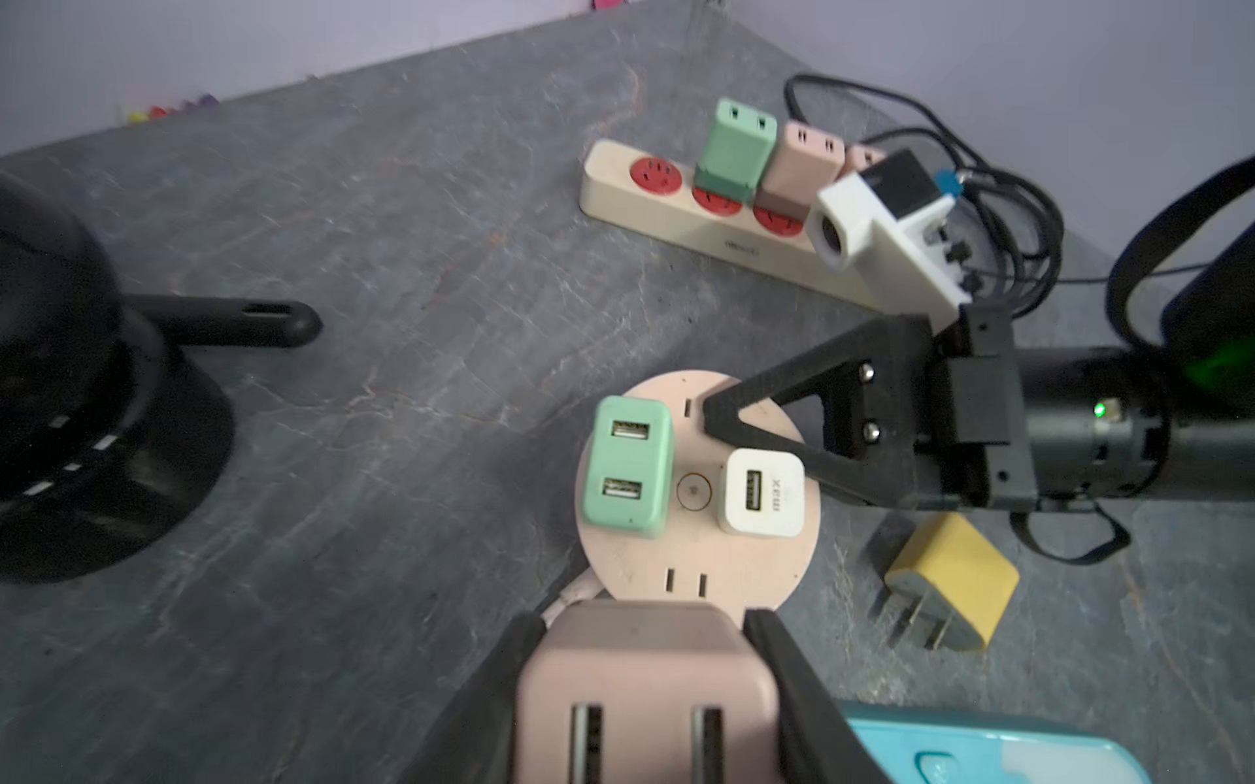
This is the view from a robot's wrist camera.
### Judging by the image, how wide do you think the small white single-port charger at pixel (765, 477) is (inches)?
Approx. 1.0 in.

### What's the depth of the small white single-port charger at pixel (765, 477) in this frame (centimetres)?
Approx. 14.4 cm.

